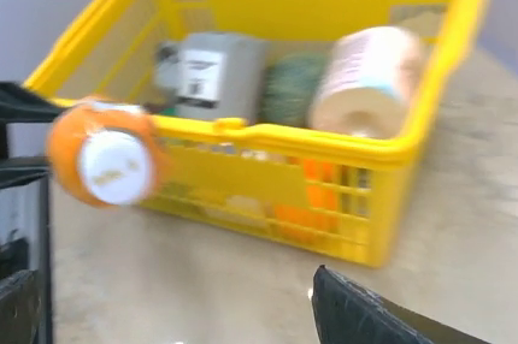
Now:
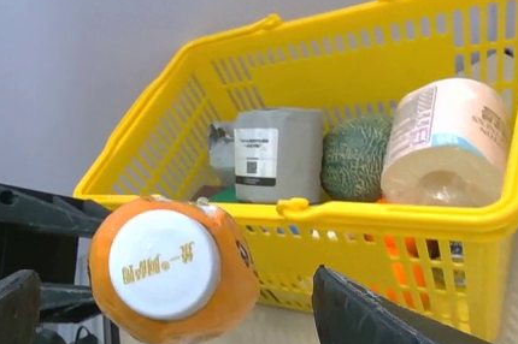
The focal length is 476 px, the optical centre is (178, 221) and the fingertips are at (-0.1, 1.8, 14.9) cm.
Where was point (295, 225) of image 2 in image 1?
[229, 144]
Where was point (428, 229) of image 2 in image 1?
[342, 155]
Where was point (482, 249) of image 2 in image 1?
[383, 177]
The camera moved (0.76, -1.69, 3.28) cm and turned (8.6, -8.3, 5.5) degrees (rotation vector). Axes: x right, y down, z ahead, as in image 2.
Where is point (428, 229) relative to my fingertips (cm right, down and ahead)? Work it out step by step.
Same point in image 1: (342, 155)
Lens distortion: small
Without the rotation = (342, 155) rotated by (-8.6, 8.3, -5.5) degrees = (417, 205)
Shift in y = 205 − 229 = -24 px
Pixels from centre = 205 − 221 = -16 px
Depth = (focal length × move down − pixels from centre × move ahead) ÷ shift = (476 × (-1.69) − (-16) × 3.28) ÷ (-24) = (-804.44 − (-52.48)) ÷ (-24) = -751.96 ÷ (-24) = 31.3 cm
Right of the camera ≈ 16.6 cm
Down from the camera ≈ 0.5 cm
Offset = (right, down, depth) − fingertips = (16.6, 0.5, 31.3) − (-0.1, 1.8, 14.9) = (16.7, -1.3, 16.4) cm
Between the fingers? no
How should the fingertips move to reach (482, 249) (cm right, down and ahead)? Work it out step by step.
Same point in image 1: (383, 177)
Lens distortion: small
Without the rotation = (383, 177) rotated by (-8.6, 8.3, -5.5) degrees = (467, 224)
Shift in y = 224 − 249 = -25 px
Pixels from centre = 224 − 221 = 3 px
Depth = (focal length × move down − pixels from centre × move ahead) ÷ shift = (476 × (-1.69) − 3 × 3.28) ÷ (-25) = (-804.44 − 9.84) ÷ (-25) = -814.28 ÷ (-25) = 32.6 cm
Right of the camera ≈ 21.1 cm
Down from the camera ≈ 2.0 cm
Offset = (right, down, depth) − fingertips = (21.1, 2.0, 32.6) − (-0.1, 1.8, 14.9) = (21.2, 0.2, 17.7) cm
Between the fingers? no
